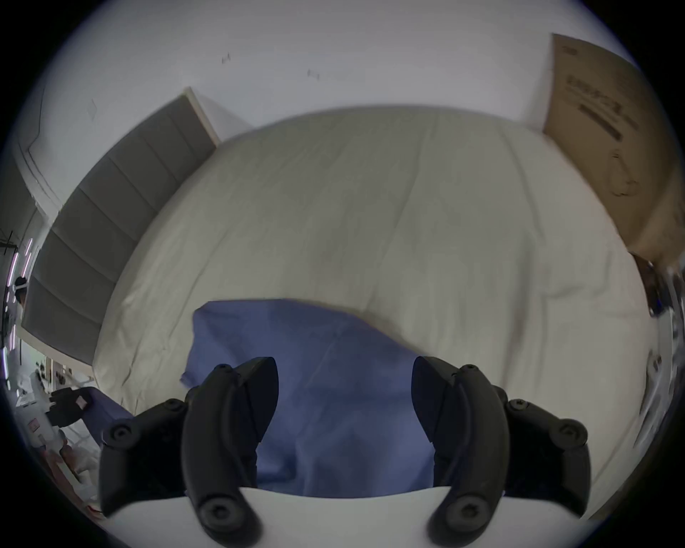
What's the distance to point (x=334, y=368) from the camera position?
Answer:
17.4 cm
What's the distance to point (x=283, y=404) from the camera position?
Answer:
16.5 cm
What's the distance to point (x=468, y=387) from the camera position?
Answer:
6.1 cm
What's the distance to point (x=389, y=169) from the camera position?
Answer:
29.7 cm
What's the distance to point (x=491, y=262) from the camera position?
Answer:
18.9 cm
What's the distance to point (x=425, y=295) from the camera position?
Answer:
19.0 cm
